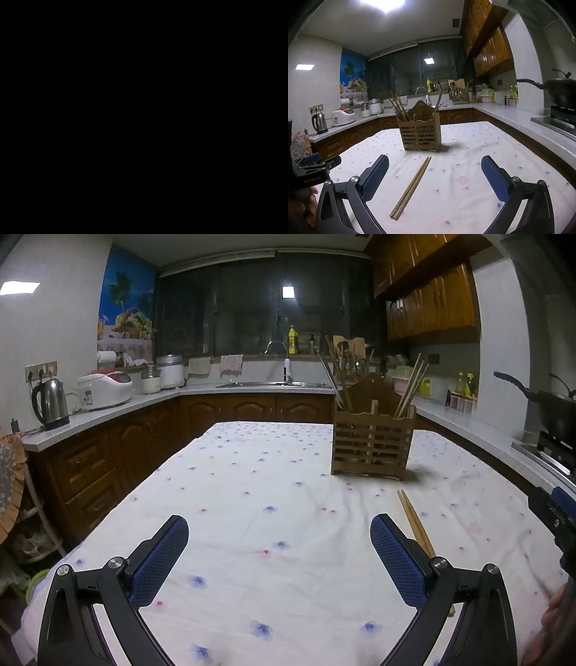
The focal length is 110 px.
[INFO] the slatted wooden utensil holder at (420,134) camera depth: 1.3 feet
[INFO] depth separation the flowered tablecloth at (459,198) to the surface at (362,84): 6.0 feet
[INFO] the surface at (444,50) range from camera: 6.3 feet
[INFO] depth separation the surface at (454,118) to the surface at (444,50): 1.5 feet
